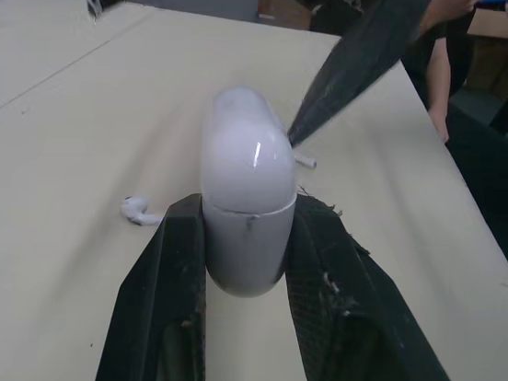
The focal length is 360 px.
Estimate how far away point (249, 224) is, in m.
0.071
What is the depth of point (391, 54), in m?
0.095
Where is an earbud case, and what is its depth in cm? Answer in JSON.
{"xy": [245, 155], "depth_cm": 7.2}
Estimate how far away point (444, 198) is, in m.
0.264
